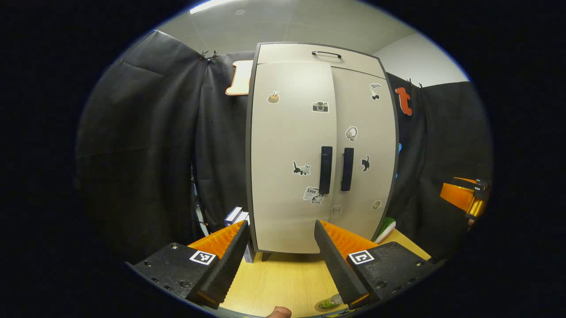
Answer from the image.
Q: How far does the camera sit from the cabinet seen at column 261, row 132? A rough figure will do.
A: 39 centimetres.
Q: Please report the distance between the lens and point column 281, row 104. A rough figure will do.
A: 37 centimetres.
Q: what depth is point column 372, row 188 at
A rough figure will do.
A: 38 centimetres.
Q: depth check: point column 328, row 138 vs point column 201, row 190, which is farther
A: Point column 201, row 190.
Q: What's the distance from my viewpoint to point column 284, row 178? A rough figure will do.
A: 39 centimetres.
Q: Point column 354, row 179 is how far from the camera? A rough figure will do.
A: 38 centimetres.
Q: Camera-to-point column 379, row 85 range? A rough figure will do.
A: 33 centimetres.
